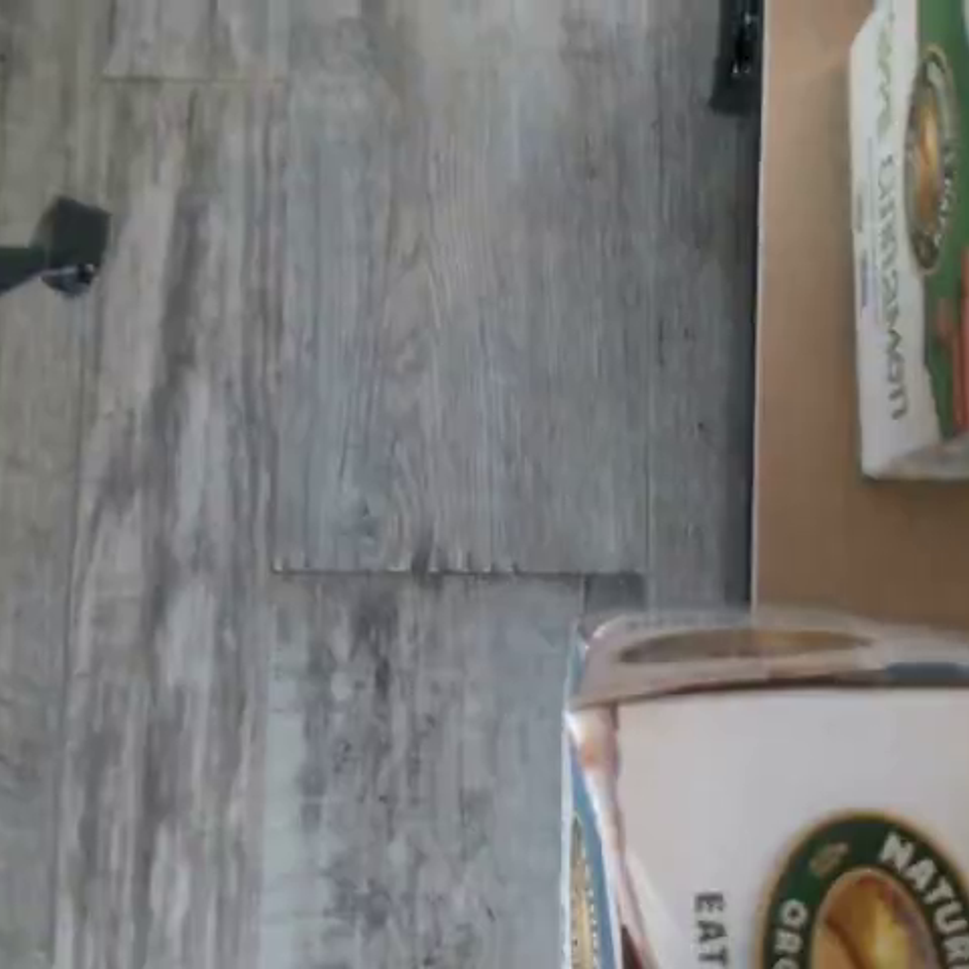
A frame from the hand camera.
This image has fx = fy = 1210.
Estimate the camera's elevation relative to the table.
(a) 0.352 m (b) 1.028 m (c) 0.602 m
a
